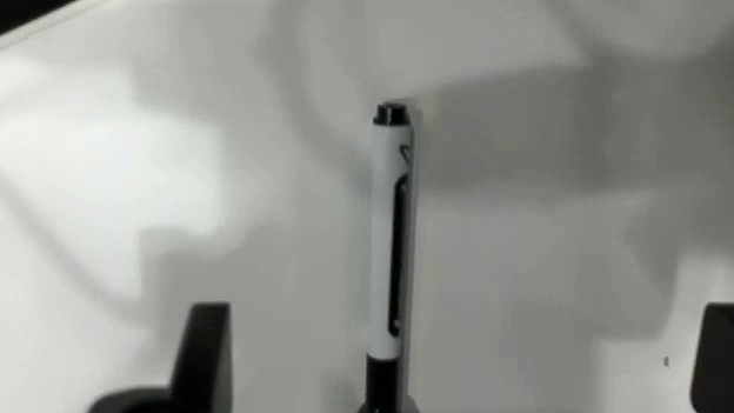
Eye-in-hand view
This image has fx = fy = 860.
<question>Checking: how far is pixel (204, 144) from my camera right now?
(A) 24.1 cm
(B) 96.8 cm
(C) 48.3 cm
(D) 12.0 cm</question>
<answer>A</answer>
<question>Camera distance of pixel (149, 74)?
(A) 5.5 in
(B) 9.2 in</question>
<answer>B</answer>
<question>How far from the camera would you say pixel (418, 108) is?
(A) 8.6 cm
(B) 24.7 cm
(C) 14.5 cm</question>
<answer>B</answer>
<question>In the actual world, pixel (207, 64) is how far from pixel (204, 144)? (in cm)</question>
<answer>2.2 cm</answer>
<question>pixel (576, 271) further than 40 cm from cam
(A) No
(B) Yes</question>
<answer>A</answer>
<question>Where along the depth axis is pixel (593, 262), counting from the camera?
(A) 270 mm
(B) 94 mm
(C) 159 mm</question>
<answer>A</answer>
